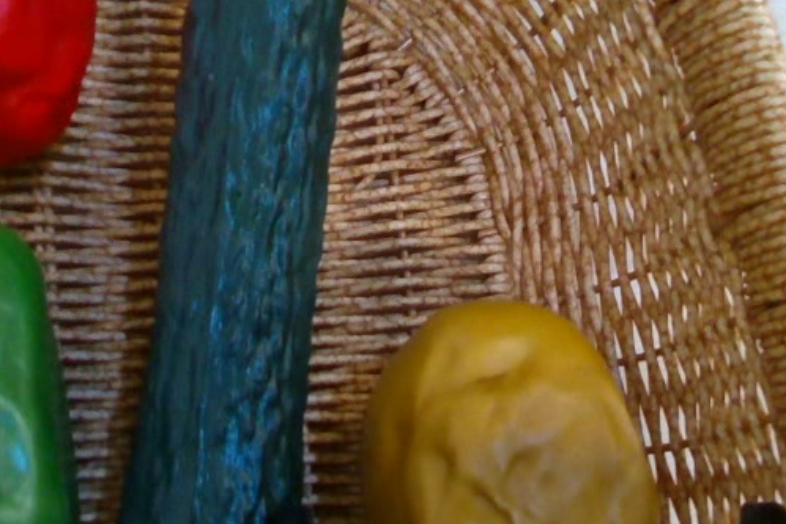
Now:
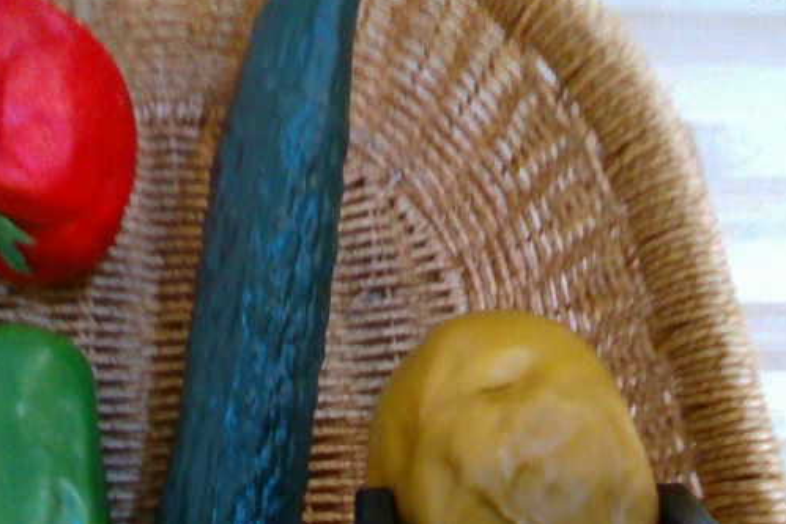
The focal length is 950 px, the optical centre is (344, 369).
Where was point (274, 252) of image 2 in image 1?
[261, 126]
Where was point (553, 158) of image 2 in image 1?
[592, 12]
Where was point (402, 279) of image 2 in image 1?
[412, 162]
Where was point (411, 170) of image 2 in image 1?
[424, 33]
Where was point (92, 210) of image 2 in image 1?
[37, 74]
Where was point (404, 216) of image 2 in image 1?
[414, 88]
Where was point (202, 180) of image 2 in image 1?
[177, 46]
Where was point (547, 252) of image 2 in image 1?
[583, 127]
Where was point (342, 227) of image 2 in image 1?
[342, 101]
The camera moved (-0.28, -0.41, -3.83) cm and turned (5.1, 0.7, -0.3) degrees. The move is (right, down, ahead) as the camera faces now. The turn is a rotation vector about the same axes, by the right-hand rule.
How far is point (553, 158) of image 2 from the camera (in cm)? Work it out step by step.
Match in image 1: (592, 12)
Lens distortion: small
With the camera's turn undone = (592, 12) rotated by (-5.1, -0.7, 0.3) degrees = (574, 108)
Shift in y = 108 - 158 = -50 px
Pixels from centre = 108 - 369 = -261 px
Depth = (focal length * move down - pixels from centre * move ahead) / shift = (950 * (-0.41) - (-261) * (-3.83)) / (-50) = (-389.5 - 999.63) / (-50) = -1389.13 / (-50) = 27.8 cm
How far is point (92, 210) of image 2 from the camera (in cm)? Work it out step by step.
Match in image 1: (37, 74)
Lens distortion: small
With the camera's turn undone = (37, 74) rotated by (-5.1, -0.7, 0.3) degrees = (33, 162)
Shift in x = 33 - 92 = -59 px
Pixels from centre = 33 - 344 = -311 px
Depth = (focal length * move right - pixels from centre * move ahead) / shift = (950 * (-0.28) - (-311) * (-3.83)) / (-59) = (-266 - 1191.13) / (-59) = -1457.13 / (-59) = 24.7 cm
